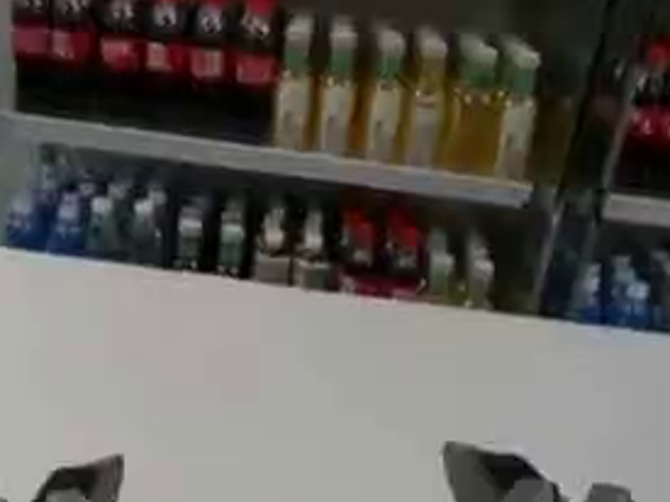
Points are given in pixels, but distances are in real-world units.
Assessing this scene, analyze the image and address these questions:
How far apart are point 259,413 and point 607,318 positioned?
109.4 cm

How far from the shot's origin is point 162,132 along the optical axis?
1.295 meters

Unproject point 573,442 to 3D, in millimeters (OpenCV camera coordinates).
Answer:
(139, 113, 480)

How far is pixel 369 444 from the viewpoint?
0.440 meters

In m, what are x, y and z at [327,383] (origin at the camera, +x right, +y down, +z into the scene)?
(-0.005, 0.082, 0.495)

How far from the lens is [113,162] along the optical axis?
154.1cm

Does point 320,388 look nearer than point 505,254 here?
Yes

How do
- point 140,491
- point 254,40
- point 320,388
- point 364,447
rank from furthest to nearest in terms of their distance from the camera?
point 254,40 → point 320,388 → point 364,447 → point 140,491

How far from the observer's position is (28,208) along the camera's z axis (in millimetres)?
1372

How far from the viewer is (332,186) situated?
156.2cm

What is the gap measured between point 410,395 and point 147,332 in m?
0.174

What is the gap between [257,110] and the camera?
134.5 cm

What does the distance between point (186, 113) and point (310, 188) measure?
1.045 feet

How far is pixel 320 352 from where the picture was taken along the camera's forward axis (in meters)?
0.532

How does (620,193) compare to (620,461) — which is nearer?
(620,461)

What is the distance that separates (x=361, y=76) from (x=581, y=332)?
79.1 cm

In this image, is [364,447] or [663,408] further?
[663,408]

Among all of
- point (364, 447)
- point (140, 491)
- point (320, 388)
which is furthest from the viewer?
point (320, 388)

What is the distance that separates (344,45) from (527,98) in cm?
30.1

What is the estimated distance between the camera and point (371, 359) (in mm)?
536

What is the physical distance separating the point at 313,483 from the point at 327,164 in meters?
0.944

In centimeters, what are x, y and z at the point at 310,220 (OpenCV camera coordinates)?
(-4.7, -5.3, 146.8)

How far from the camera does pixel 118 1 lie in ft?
4.192
